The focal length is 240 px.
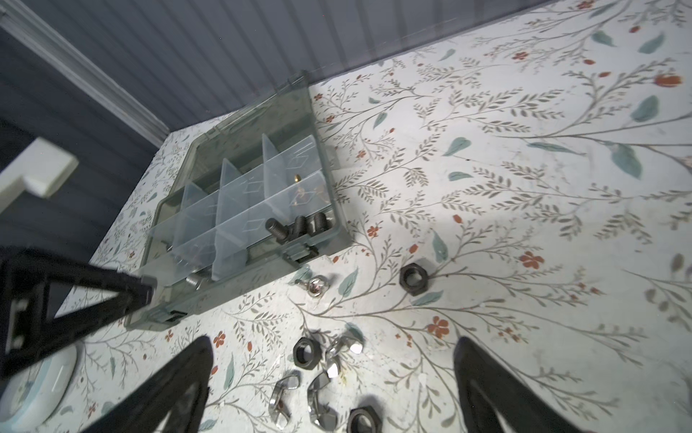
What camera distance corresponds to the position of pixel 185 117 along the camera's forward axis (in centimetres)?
68.0

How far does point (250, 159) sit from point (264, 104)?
19.7cm

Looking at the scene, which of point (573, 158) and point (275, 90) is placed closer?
point (573, 158)

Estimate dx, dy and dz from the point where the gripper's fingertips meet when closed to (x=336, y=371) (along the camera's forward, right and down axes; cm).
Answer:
(12.1, 0.0, 8.2)

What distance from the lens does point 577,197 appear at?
204 millimetres

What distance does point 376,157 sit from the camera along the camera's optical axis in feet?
1.055

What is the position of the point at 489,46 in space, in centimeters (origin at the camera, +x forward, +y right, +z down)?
(33.3, 21.4, -21.3)

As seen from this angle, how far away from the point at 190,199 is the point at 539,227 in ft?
1.415

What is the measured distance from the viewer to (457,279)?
21.3cm

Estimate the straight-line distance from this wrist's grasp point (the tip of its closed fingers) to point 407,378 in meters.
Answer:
0.137

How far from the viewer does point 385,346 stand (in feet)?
0.695

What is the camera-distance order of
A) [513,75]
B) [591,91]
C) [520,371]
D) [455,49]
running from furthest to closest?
[455,49] > [513,75] > [591,91] > [520,371]

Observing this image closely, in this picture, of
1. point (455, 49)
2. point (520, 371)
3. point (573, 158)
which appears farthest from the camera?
point (455, 49)

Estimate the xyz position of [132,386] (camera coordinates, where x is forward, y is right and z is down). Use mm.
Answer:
(308, -257, 207)

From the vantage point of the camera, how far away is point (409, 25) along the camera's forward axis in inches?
15.57

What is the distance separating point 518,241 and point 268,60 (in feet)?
1.706

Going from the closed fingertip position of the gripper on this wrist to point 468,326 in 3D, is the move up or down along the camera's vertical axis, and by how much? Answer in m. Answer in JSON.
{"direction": "down", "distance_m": 0.034}

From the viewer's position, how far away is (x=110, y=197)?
626 mm

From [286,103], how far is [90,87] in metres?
0.529

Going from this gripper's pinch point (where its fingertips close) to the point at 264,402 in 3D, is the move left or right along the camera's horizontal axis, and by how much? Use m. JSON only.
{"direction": "left", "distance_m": 0.068}

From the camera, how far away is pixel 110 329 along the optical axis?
382mm

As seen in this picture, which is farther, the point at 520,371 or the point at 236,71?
the point at 236,71

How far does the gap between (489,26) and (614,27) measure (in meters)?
0.135

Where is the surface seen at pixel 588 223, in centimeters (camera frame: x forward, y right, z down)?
(19.3, 20.3, 0.8)

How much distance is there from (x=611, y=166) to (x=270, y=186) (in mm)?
330

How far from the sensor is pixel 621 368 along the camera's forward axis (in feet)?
0.497

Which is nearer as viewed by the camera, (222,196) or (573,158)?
(573,158)
